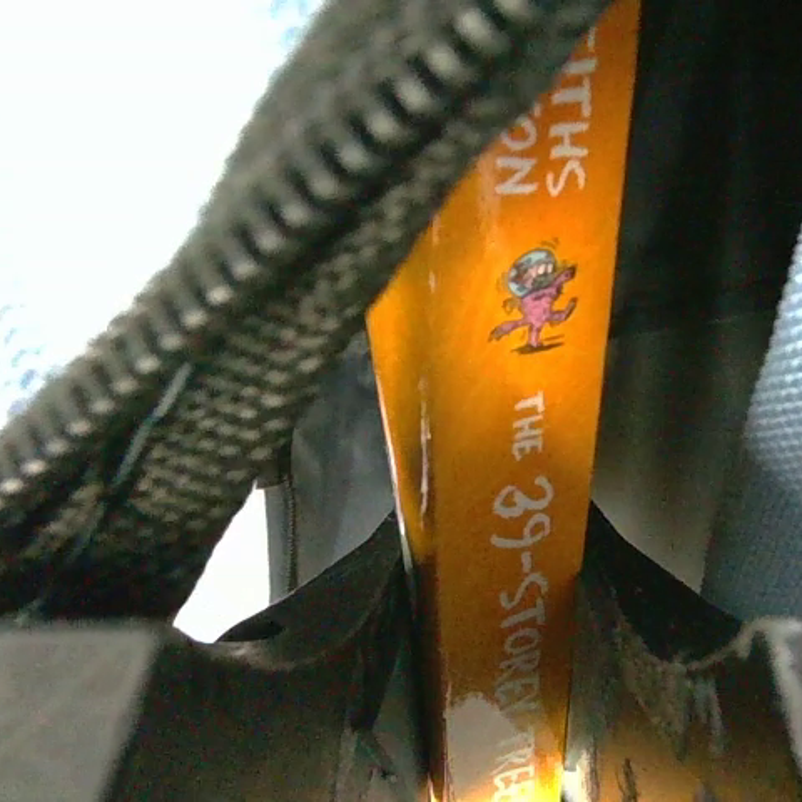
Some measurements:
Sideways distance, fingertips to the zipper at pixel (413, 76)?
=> Estimate: 0.006 metres left.
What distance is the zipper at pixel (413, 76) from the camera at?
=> Roughly 0.059 metres.
